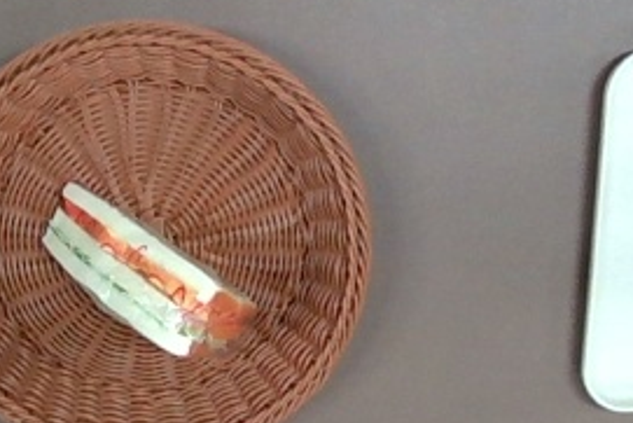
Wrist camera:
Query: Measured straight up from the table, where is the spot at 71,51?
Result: 52 mm
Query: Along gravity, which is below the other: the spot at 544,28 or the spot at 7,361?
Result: the spot at 544,28
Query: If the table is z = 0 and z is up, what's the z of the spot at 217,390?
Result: 26 mm
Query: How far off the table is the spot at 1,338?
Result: 31 mm
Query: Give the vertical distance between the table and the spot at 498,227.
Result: 0 mm
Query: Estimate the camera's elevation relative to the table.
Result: 623 mm
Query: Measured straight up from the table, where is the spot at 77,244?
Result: 56 mm
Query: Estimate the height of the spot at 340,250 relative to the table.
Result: 40 mm
